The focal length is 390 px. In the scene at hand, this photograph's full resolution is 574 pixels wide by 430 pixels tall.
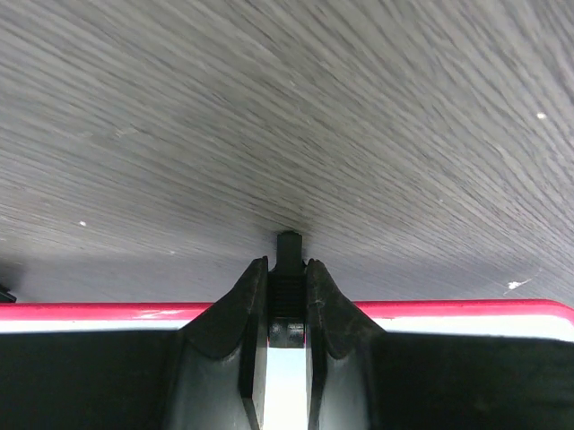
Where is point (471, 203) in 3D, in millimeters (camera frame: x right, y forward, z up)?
(61, 127, 4)

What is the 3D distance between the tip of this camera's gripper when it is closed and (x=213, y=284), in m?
0.055

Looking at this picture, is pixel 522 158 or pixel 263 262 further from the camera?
pixel 263 262

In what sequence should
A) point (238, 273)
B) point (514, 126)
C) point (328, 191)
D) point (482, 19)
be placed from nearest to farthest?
point (482, 19) → point (514, 126) → point (328, 191) → point (238, 273)

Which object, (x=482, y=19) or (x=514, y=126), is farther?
(x=514, y=126)

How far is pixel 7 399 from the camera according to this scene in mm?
31

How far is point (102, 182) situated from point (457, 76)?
9.9cm

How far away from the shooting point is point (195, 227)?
13.9cm

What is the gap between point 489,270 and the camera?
176 millimetres

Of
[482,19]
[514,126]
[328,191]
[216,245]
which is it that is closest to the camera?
[482,19]

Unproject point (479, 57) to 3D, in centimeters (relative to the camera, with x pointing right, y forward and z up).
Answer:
(3.9, 7.8, 3.2)

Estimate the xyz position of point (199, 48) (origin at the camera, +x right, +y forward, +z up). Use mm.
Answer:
(-17, 76, 33)

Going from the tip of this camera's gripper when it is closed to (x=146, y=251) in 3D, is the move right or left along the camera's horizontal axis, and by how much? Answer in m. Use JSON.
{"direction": "left", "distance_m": 0.056}

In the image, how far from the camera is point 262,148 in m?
0.102

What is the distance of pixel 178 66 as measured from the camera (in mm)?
80

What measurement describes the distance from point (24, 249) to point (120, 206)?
60mm

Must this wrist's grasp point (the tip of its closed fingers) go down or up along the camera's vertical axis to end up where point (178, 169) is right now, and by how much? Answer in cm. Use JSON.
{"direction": "up", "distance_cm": 3.2}

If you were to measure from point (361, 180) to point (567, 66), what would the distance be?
5.5 cm

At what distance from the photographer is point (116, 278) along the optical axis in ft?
0.598

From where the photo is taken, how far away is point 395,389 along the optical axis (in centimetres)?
3.1

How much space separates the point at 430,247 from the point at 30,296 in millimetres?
202

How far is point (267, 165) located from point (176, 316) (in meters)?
0.073

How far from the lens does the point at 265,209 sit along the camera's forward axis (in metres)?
0.129

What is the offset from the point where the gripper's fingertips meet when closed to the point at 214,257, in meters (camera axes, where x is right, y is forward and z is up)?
(-0.029, 0.013, 0.001)

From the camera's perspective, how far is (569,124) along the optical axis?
94 millimetres

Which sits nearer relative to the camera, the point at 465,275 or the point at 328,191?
the point at 328,191

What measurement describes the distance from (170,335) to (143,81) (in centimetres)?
6.3
